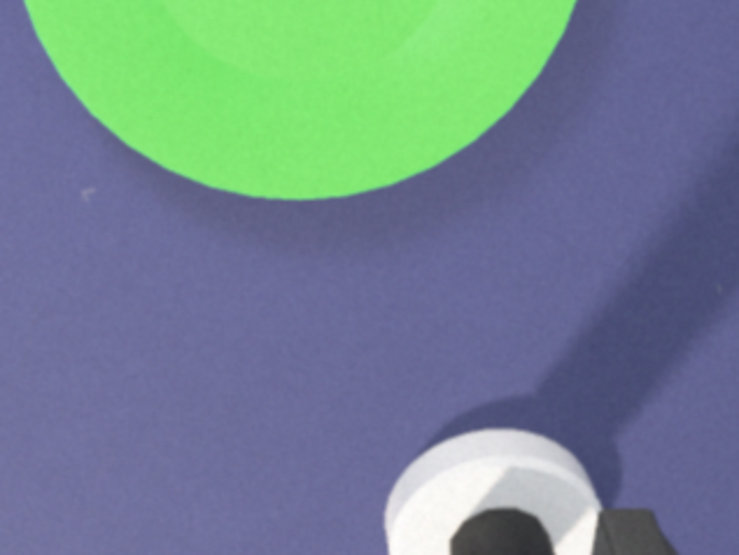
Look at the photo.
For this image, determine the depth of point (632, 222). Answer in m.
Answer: Approximately 0.448m
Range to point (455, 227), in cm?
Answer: Approximately 44.1cm
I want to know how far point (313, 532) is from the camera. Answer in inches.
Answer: Approximately 20.0in
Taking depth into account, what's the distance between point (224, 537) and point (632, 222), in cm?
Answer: Approximately 21.7cm
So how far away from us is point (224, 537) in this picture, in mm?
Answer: Approximately 504mm
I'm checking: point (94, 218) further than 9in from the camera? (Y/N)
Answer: Y
